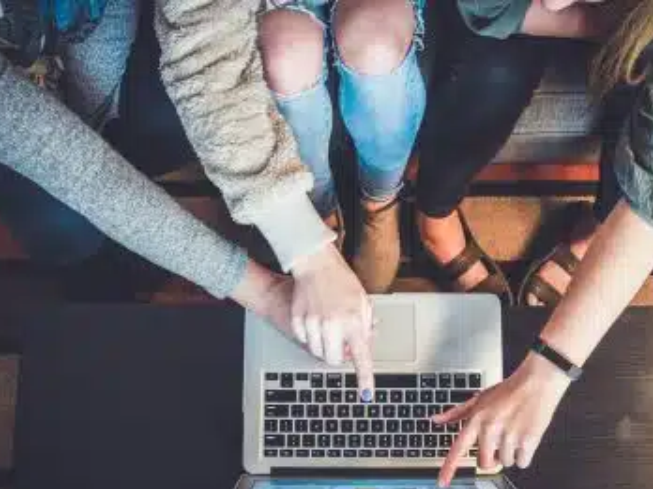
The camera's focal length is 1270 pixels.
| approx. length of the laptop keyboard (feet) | 0.9 |
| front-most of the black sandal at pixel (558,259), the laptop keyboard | laptop keyboard |
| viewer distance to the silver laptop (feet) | 5.0 |
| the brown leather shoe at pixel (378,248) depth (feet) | 6.3 |
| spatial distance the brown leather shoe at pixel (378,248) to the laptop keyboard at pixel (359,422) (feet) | 1.5 |
